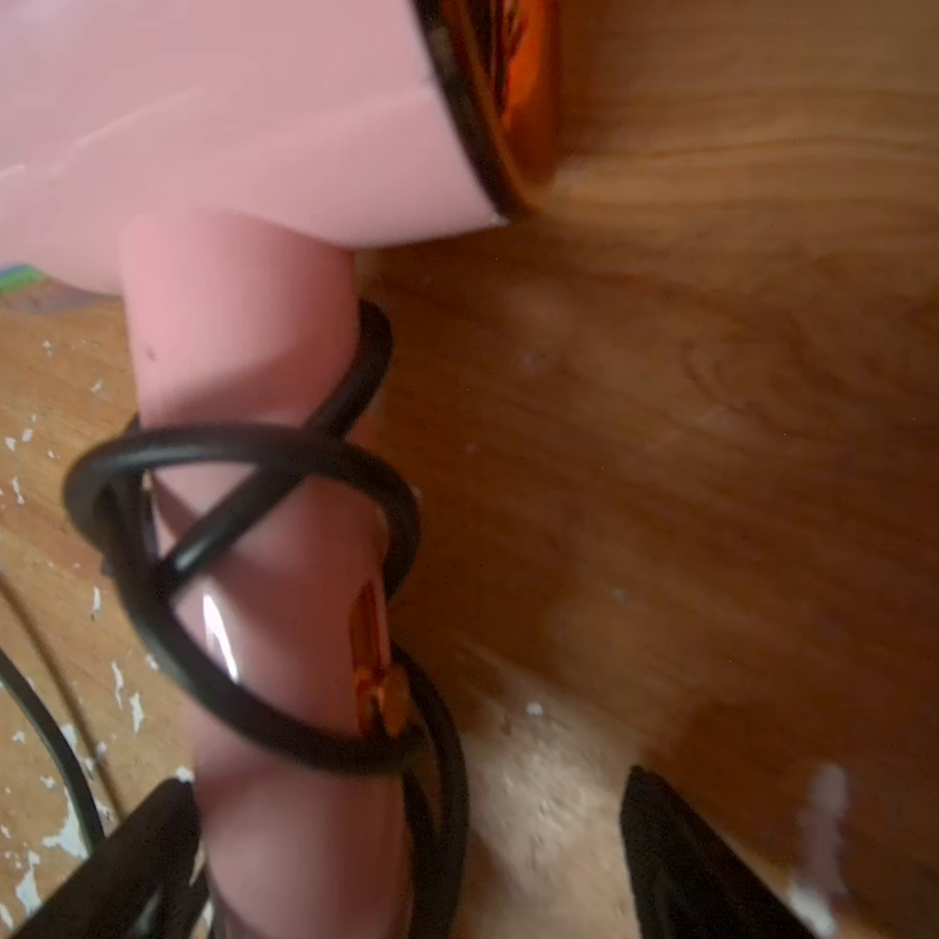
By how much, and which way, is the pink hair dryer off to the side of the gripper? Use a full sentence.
The left/right displacement of the pink hair dryer relative to the tool tip is 1.1 inches to the left.
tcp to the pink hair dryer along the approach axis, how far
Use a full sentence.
The remaining forward travel before the fingers are even with the pink hair dryer is 0.5 inches.
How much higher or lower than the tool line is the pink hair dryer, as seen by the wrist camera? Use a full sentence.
To bring the jaws onto the pink hair dryer vertically in the wrist view, the gripper should travel 3.6 inches up.
